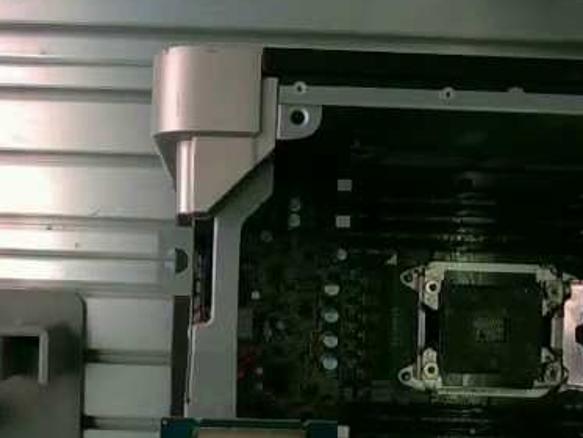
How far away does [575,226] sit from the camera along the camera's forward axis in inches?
14.77

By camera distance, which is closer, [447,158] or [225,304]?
[225,304]

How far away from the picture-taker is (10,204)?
36.0cm

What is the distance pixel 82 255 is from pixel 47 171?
0.183ft

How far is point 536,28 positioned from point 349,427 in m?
0.271

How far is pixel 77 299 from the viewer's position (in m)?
0.356

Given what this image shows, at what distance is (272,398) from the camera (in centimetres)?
34.6

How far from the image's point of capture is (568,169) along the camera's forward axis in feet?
1.225

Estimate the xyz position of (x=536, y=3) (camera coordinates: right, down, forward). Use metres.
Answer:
(0.151, -0.133, 0.416)

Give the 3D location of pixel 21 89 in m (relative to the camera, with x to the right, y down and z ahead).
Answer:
(-0.166, -0.080, 0.368)

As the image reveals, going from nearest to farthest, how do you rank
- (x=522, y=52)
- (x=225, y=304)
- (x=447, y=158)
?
(x=225, y=304), (x=447, y=158), (x=522, y=52)

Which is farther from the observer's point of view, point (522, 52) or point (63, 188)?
point (522, 52)

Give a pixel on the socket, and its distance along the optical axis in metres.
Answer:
[488, 329], 0.365 metres

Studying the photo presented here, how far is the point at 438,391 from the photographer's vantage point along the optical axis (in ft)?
1.179

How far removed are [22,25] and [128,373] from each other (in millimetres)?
223

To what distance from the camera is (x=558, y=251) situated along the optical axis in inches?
14.74

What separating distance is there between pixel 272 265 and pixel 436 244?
3.71 inches

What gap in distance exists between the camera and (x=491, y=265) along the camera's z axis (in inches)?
14.55
